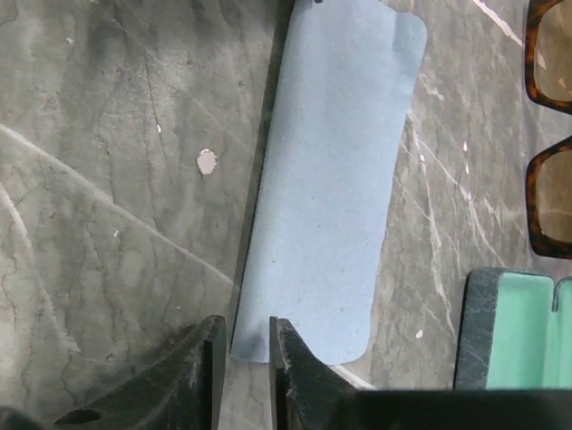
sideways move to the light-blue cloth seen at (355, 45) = right by 4.0 centimeters
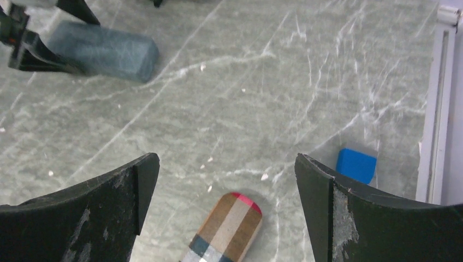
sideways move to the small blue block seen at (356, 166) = right by 16.0 centimeters
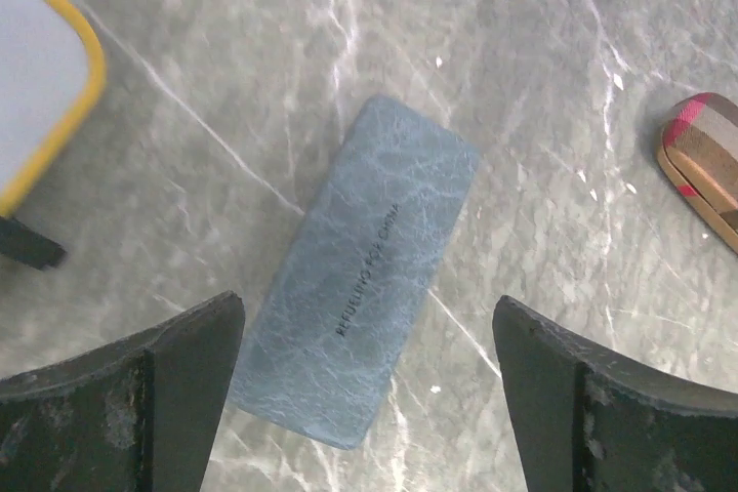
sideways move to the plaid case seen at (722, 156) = right by 21.6 centimeters
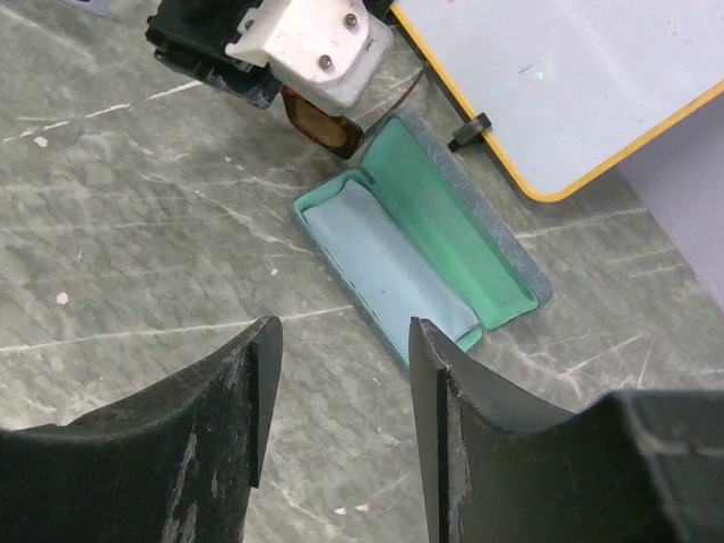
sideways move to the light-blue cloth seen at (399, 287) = right by 3.1 centimeters
